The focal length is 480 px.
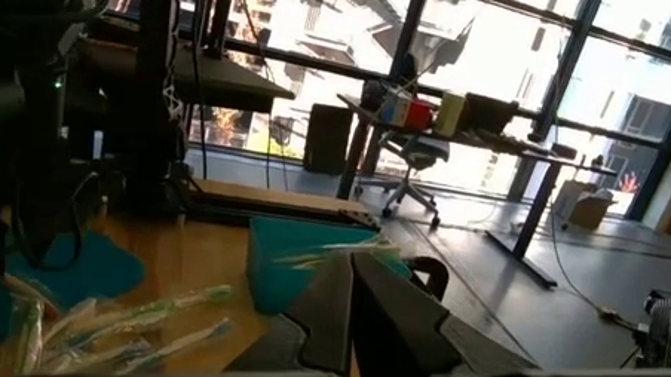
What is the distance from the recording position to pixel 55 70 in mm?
364

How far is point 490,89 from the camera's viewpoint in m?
4.00

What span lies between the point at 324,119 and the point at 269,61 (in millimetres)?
577

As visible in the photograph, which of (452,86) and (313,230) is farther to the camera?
(452,86)

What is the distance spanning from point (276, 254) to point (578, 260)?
3.52 meters

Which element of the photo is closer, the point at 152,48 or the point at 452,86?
the point at 152,48

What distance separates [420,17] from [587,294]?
222.7 centimetres

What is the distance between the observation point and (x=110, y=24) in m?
1.13

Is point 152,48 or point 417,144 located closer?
point 152,48

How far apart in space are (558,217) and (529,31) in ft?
5.17

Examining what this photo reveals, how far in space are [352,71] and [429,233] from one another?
52.13 inches

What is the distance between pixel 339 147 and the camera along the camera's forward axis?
11.611ft

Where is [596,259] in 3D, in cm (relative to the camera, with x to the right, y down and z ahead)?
(195.4, 53.1, 370.6)

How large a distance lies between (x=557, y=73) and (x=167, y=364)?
14.242ft

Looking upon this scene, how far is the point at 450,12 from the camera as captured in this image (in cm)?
368.9

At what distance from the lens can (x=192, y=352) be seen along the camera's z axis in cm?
44.3

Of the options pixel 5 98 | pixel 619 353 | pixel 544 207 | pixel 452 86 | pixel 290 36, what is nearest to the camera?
pixel 5 98

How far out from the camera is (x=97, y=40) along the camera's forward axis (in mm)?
1115

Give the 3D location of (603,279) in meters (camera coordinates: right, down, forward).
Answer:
(1.794, 0.613, 3.309)

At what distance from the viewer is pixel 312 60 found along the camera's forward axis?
138.78 inches

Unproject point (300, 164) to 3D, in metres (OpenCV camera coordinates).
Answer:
(-0.271, -0.188, 3.690)

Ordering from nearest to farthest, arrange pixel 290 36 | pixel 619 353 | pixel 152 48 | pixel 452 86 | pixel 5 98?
pixel 5 98, pixel 152 48, pixel 619 353, pixel 290 36, pixel 452 86

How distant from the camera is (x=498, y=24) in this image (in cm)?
382.4
